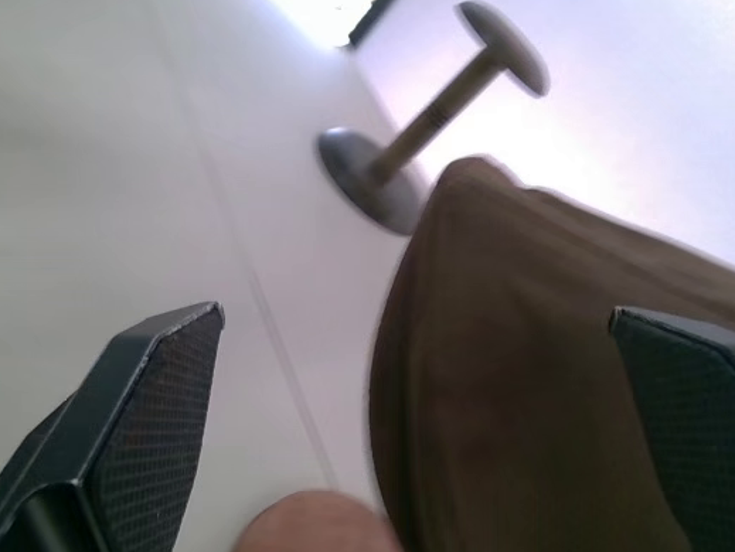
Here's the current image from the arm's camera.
Of the two, the surface at (40,528) and the surface at (693,535), which is closest to the camera?
The surface at (40,528), I think.

Let me know the depth of the surface at (98,363). [m]
It's 0.070 meters away.

Could you estimate how far the surface at (683,513) is from the camera? [m]
The depth is 0.085 meters.

From the camera, how far is the surface at (724,355)? [m]
The camera is 0.078 meters from the surface at (724,355).

Is the camera more than 0.2 meters away from the surface at (693,412)? Write 1 for yes and 0 for no.
0

Checking: how far is the surface at (122,387) from my camera right now? [m]
About 0.065 meters from the camera.

